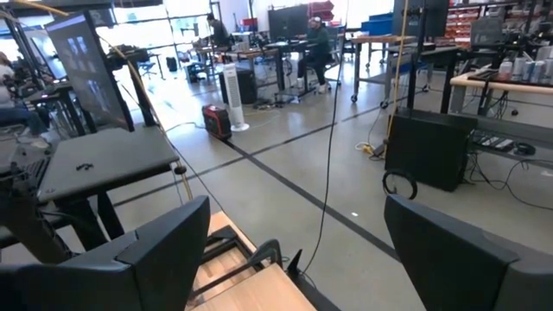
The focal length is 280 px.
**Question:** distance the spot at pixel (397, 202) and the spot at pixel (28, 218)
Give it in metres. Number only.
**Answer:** 0.59

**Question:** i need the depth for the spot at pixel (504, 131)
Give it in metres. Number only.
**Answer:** 2.11

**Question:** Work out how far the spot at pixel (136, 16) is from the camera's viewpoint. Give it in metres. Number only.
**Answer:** 4.48

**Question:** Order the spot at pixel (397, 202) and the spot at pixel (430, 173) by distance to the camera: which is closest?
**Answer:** spot at pixel (397, 202)

